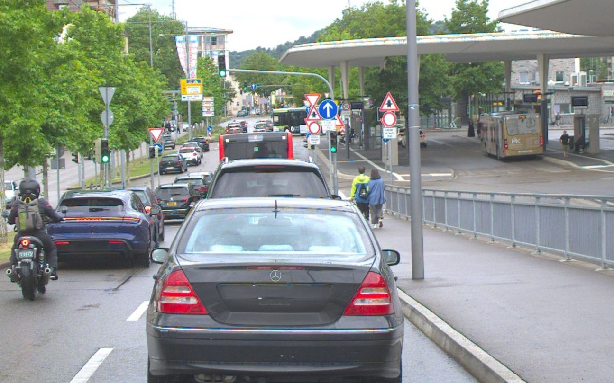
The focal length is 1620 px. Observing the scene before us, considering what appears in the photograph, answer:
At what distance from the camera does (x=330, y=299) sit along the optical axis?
32.4 ft

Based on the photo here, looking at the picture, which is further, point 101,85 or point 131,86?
point 131,86

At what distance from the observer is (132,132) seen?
65.4m

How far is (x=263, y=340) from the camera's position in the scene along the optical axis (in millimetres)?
9794

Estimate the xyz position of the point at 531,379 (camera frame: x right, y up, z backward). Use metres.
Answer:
(1.52, -1.27, -11.06)

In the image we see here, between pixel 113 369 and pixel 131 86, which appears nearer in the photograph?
pixel 113 369

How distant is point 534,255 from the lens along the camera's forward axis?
86.3ft

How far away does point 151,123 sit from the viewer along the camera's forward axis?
74801 mm

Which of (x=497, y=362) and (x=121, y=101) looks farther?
(x=121, y=101)

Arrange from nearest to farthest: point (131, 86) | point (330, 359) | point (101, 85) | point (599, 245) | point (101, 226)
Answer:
point (330, 359)
point (599, 245)
point (101, 226)
point (101, 85)
point (131, 86)

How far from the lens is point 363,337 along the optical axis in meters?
9.84

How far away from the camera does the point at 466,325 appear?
49.6 feet

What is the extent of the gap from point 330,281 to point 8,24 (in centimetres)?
2720

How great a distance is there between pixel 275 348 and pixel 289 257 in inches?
22.9

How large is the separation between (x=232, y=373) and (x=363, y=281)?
0.97 meters

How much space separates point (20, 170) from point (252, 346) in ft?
95.0

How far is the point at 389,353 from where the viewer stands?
9.97 metres

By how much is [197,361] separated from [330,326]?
835 millimetres

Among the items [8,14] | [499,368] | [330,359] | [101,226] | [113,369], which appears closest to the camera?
[330,359]

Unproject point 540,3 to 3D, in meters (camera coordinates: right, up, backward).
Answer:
(8.27, 6.63, -57.66)

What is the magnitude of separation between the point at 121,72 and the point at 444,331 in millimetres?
51549

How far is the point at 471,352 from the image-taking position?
13217mm

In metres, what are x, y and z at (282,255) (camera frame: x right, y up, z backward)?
(-0.16, -0.42, -10.78)
